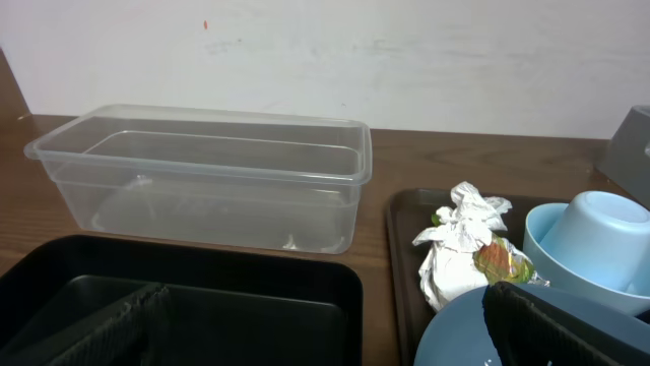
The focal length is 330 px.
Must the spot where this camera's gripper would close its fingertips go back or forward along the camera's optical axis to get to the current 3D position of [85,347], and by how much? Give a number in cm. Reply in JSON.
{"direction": "back", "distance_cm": 3.3}

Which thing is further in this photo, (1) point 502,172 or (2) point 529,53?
(2) point 529,53

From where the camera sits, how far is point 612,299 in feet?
0.838

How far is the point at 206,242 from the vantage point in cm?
34.2

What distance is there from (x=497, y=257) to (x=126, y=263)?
12.53 inches

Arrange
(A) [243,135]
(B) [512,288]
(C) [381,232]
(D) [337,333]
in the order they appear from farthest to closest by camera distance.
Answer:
1. (A) [243,135]
2. (C) [381,232]
3. (D) [337,333]
4. (B) [512,288]

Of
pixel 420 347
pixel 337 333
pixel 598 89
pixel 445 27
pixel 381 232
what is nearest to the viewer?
pixel 420 347

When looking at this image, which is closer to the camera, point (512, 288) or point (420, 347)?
point (512, 288)

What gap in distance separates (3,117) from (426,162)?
2.394 ft

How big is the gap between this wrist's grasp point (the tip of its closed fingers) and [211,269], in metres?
0.216

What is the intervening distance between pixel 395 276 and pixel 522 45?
0.457m

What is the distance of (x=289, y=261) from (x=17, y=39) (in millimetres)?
610

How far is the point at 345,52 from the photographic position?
20.92 inches

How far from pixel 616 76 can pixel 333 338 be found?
644mm

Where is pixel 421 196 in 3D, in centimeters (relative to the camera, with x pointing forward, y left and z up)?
(42.0, -12.1, -1.7)

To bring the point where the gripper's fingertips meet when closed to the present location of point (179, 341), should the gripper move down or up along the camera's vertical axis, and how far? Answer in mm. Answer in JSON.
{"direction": "down", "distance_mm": 87}

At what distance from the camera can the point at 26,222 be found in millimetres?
359

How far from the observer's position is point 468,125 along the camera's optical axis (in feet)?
1.961

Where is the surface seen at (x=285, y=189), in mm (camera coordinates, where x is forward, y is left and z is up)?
(288, 36, -5)

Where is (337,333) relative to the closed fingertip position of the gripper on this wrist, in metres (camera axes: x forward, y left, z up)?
(0.165, -0.009, -0.085)

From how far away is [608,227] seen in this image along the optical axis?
256 mm

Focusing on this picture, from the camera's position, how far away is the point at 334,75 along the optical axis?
0.550 meters

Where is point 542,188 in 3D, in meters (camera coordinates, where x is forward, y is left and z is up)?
(0.462, -0.304, -0.007)

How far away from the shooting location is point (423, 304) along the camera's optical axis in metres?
0.287

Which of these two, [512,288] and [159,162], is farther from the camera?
[159,162]

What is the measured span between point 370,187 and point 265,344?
0.250 m

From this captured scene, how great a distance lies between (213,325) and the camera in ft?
0.859
